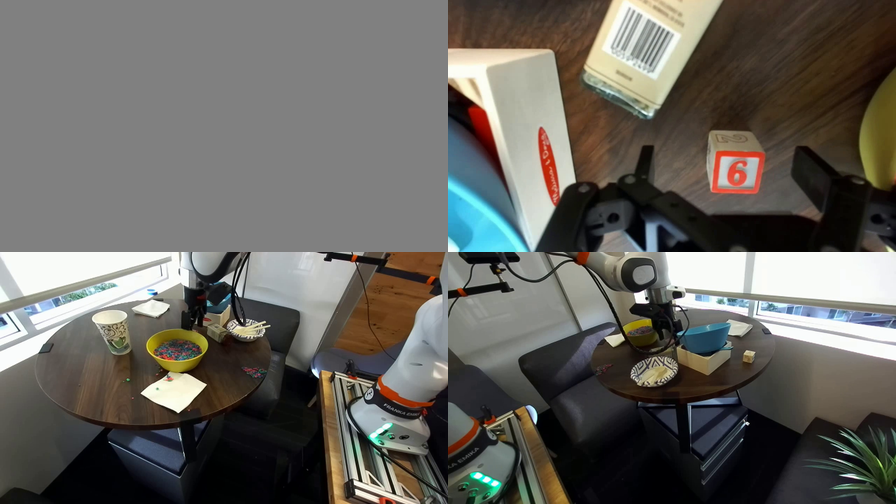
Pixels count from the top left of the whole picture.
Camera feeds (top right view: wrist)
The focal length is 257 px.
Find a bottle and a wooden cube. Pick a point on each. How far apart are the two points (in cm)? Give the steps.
Bottle: at (644, 52), depth: about 11.7 cm
Wooden cube: at (737, 172), depth: about 15.5 cm
Offset across the image: about 8.1 cm
Depth offset = 15.5 - 11.7 = 3.8 cm
Distance = sqrt(offset across the image^2 + depth offset^2) = sqrt(8.1^2 + 3.8^2) = 8.9 cm
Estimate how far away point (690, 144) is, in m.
0.183
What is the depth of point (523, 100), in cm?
12.8
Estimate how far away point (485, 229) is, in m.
0.157
